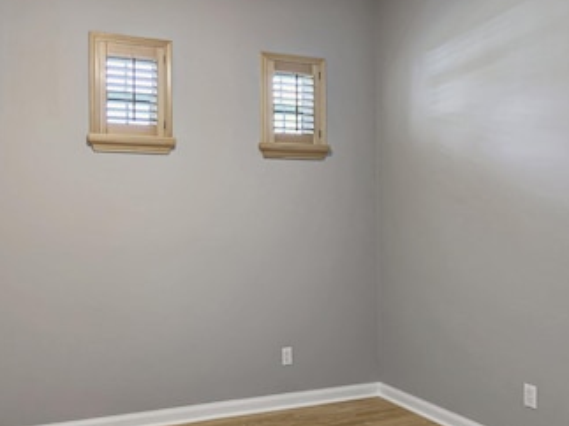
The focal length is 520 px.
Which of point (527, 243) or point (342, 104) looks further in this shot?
point (342, 104)

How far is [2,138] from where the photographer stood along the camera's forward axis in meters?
2.82

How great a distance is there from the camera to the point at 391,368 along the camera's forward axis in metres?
3.84

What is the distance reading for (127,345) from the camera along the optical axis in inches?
121

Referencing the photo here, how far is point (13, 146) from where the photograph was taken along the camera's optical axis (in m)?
2.85

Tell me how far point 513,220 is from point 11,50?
2.93m

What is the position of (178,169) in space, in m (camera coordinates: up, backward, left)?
(0.27, -3.31, 0.69)

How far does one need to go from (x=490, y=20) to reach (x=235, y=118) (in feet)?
5.10

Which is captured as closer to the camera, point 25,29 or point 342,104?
point 25,29

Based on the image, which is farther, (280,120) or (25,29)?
(280,120)

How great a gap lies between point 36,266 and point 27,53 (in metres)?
1.22

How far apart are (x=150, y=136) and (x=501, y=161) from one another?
2018 mm

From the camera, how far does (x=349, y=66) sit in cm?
397

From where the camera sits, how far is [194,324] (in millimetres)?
3303

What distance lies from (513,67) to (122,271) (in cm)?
247

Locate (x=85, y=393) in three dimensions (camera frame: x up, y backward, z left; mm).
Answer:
(-1091, -2940, 1205)

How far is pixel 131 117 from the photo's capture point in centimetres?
319

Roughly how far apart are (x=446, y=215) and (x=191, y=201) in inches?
63.4

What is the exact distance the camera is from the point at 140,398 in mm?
3094

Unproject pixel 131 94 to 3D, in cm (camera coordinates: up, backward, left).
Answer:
(72, -320, 95)

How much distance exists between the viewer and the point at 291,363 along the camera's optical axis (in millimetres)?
3610
